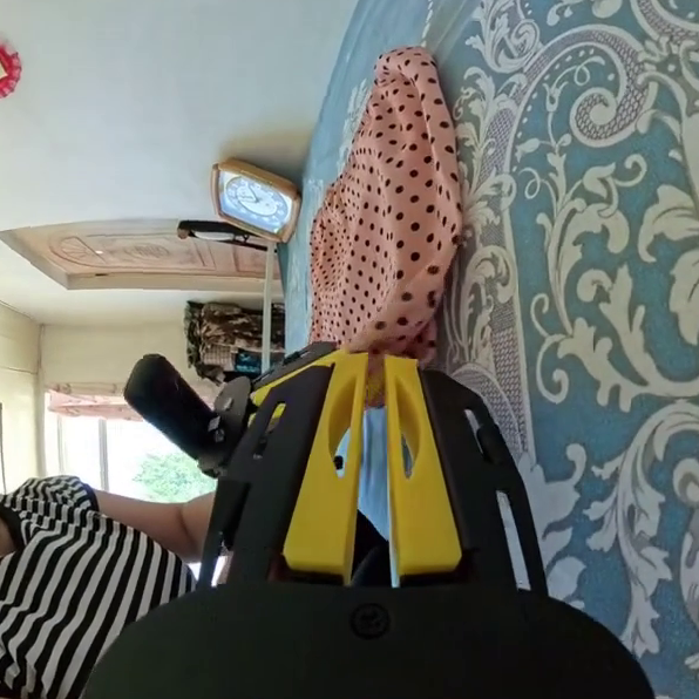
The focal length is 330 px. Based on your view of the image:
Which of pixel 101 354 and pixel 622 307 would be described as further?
pixel 101 354

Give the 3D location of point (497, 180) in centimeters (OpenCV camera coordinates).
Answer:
(6.9, -8.1, 13.5)

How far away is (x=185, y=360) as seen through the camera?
8.719 ft

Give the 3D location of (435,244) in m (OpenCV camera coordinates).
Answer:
(0.048, -0.060, 0.177)

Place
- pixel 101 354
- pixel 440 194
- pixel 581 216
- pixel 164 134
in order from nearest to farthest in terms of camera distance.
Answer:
1. pixel 581 216
2. pixel 440 194
3. pixel 164 134
4. pixel 101 354

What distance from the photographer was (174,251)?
157.5 centimetres

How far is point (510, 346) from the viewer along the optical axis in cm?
12.5

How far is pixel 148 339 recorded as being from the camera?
2590mm

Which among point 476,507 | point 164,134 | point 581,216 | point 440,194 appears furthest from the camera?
point 164,134

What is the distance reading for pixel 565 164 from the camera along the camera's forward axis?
0.095 m

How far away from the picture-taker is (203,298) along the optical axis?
2147 mm

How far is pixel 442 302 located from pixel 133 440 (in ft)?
10.751

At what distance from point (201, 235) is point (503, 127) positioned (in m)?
1.403

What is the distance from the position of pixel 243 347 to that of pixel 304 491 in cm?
216.9

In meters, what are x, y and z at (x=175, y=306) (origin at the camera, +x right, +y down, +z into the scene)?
(-1.300, -0.328, 2.265)

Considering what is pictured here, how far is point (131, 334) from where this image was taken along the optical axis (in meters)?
2.553

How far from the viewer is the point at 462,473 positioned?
0.238 feet

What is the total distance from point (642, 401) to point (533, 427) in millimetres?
45

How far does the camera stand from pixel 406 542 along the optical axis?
2.36 inches

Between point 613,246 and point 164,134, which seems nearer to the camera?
point 613,246

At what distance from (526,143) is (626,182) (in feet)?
0.190

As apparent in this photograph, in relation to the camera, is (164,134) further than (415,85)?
Yes

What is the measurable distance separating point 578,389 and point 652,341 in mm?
30
